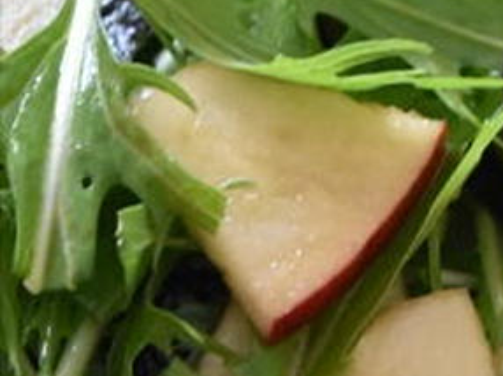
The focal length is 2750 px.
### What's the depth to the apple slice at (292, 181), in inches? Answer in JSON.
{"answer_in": 15.7}

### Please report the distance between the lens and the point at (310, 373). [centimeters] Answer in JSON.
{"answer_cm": 39.4}

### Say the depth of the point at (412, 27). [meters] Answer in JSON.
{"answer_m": 0.421}

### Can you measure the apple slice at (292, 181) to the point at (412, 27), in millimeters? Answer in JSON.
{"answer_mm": 37}

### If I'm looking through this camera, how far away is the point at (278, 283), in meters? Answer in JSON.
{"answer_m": 0.392}

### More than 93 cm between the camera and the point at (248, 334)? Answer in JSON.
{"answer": false}

